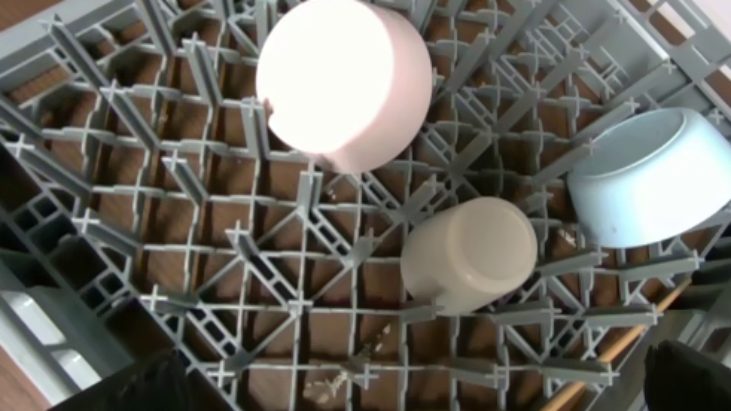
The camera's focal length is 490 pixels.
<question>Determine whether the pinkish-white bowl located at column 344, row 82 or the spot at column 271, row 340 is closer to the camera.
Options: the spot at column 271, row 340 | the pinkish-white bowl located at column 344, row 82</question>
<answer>the pinkish-white bowl located at column 344, row 82</answer>
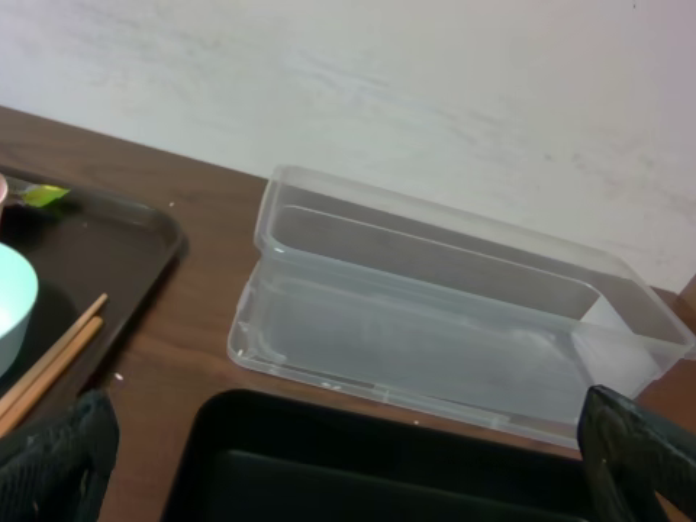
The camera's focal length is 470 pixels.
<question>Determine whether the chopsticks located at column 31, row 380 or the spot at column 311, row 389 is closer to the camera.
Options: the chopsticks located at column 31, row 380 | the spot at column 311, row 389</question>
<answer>the chopsticks located at column 31, row 380</answer>
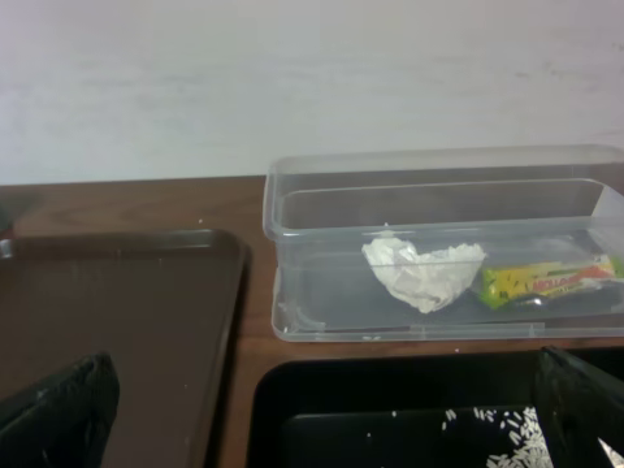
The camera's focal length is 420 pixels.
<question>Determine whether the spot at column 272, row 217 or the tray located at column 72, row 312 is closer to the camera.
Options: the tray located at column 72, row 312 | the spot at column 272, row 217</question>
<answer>the spot at column 272, row 217</answer>
